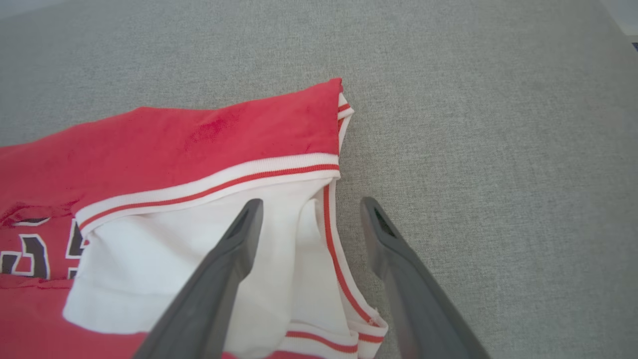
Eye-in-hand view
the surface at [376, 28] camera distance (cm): 19.4
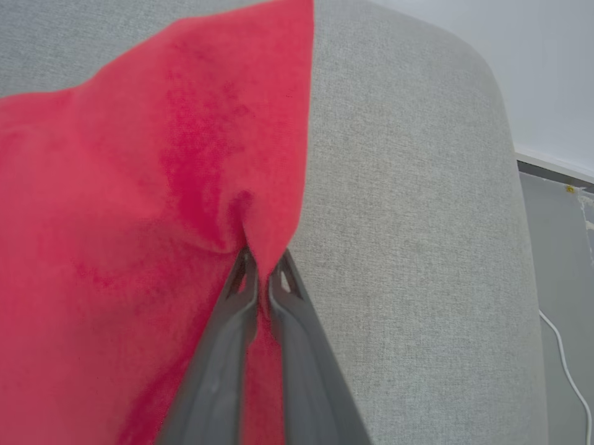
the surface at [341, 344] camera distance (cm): 17.7
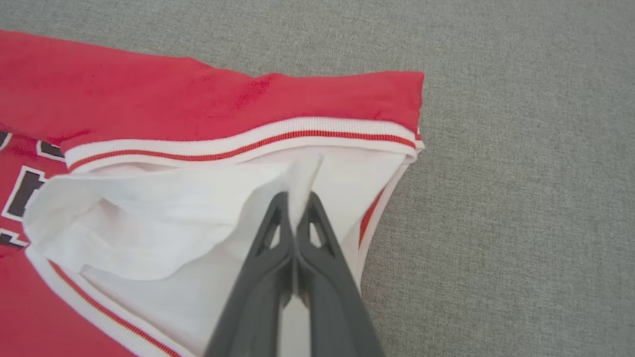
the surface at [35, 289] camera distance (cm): 15.2
